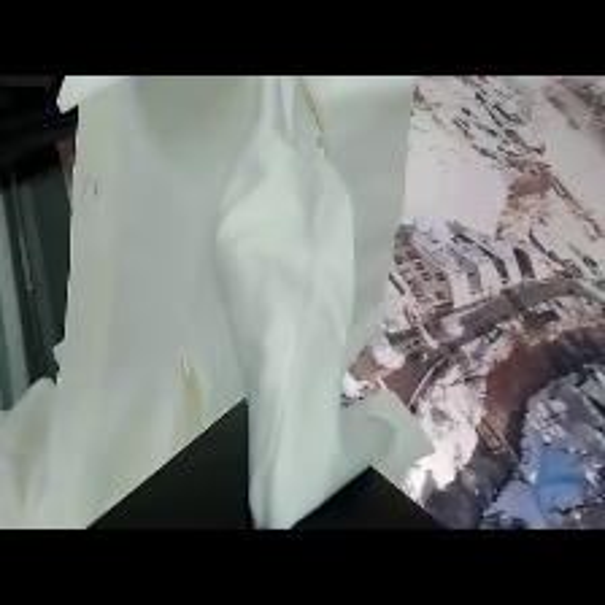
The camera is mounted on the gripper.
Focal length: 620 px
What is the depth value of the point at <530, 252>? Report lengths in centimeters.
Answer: 58.4 cm
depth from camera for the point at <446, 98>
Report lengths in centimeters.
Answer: 74.3 cm
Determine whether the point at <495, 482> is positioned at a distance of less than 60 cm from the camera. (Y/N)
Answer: Y
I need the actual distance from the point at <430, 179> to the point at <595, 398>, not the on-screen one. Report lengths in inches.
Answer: 11.1 in
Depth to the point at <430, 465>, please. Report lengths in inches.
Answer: 17.8 in
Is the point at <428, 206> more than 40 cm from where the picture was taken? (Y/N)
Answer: Y
